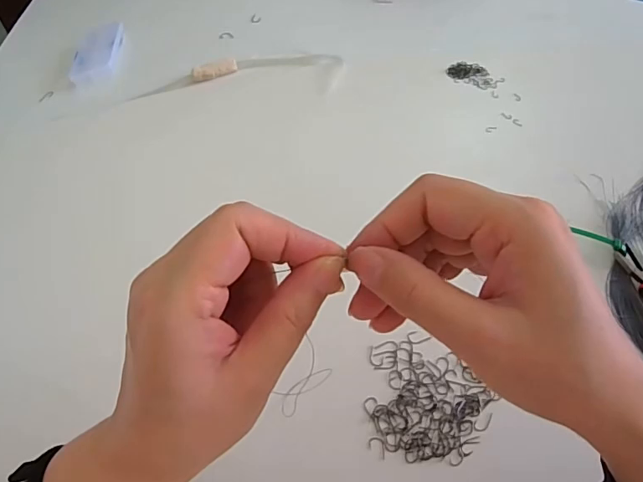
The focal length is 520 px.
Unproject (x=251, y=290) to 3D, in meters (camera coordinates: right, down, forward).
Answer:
(-0.029, 0.020, 0.211)

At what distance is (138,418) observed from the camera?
185 mm

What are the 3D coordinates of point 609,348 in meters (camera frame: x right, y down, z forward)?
(0.102, 0.036, 0.158)

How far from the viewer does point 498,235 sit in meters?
0.173

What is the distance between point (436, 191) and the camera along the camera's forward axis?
18.6 centimetres

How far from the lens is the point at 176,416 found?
0.177 meters

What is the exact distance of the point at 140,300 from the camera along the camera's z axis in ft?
0.586

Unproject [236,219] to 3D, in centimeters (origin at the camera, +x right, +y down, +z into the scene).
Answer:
(-3.1, -0.8, 18.4)

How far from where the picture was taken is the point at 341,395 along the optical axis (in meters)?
0.337

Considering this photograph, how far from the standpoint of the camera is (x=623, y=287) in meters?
0.350

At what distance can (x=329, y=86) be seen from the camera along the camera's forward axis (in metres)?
0.528

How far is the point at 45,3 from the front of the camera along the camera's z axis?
802mm
